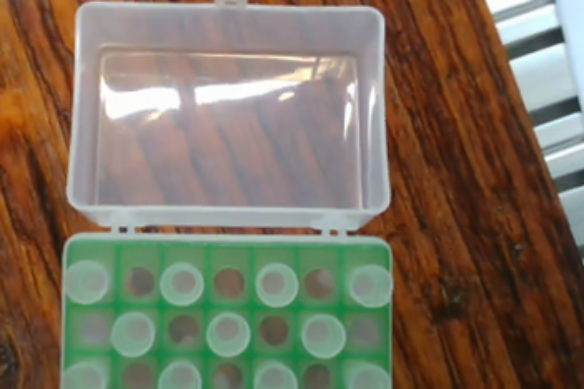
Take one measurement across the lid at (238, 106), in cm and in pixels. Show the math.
Real span ≈ 12.8 cm
Edge pixels: (74, 105), (384, 108)
Apparent span = √((384 − 74)² + (108 − 105)²) = 310 px
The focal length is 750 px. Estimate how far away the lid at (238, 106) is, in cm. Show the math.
Distance = focal length × real span ÷ apparent span = 750 × 12.8 ÷ 310 = 31.0 cm
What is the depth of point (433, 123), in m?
0.419
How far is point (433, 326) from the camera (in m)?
0.416
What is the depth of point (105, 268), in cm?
27.3
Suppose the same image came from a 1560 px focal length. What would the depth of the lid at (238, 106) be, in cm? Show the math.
Distance = focal length × real span ÷ apparent span = 1560 × 12.8 ÷ 310 = 64.4 cm
